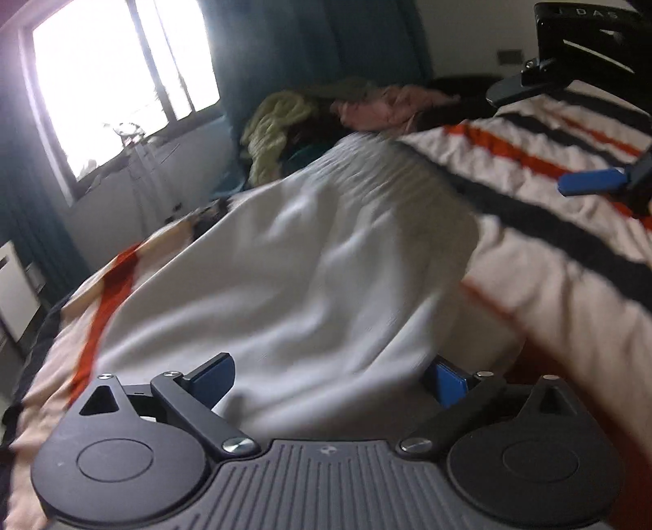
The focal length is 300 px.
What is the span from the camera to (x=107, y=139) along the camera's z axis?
4.226 ft

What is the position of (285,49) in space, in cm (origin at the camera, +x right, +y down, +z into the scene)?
(-25.6, -126.8, 125.7)

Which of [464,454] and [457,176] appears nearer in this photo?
[464,454]

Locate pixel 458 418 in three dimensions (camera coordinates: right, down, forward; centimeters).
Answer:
(3.3, 3.5, 7.0)

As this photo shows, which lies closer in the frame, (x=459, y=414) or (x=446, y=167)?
(x=459, y=414)

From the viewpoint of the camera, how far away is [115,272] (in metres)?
0.475

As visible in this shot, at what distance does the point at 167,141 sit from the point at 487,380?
1.802 metres

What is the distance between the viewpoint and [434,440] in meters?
0.062

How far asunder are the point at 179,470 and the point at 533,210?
428mm

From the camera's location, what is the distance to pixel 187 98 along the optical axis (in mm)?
1364

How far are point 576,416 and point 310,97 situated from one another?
5.156 ft

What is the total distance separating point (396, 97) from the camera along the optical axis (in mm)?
1200

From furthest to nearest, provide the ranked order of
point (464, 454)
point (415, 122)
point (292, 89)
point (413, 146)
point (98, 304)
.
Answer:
1. point (292, 89)
2. point (415, 122)
3. point (413, 146)
4. point (98, 304)
5. point (464, 454)

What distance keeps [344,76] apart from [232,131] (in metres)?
0.711

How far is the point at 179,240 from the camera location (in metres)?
0.532

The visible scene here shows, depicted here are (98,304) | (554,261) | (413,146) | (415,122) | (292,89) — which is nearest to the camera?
(554,261)

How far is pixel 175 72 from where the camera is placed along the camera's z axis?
1.264 metres

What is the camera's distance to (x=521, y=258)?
0.848 feet

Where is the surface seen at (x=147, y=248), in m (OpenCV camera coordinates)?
(-0.364, -0.073, 0.514)

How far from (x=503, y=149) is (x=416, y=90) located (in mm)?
980

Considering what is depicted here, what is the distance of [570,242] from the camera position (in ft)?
0.836

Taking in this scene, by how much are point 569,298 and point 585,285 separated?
32mm

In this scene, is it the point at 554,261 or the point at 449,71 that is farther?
the point at 449,71
